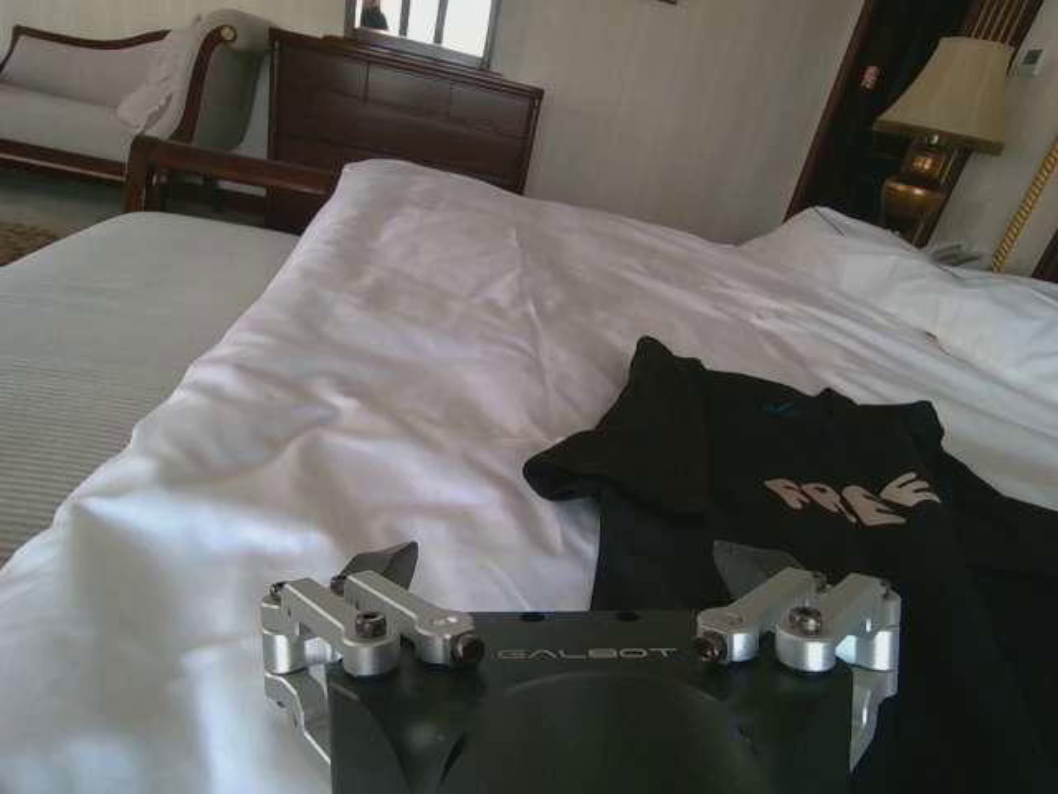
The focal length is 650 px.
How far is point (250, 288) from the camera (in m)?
1.139
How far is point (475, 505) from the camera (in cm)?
39.7
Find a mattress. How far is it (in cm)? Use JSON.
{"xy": [108, 313], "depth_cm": 92.8}
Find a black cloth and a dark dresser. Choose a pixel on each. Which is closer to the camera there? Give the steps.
Black cloth: at (703, 455), depth ≈ 47.3 cm
Dark dresser: at (351, 100), depth ≈ 275.1 cm
Compare the depths: 47.3 < 275.1
Answer: black cloth
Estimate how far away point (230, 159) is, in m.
1.489
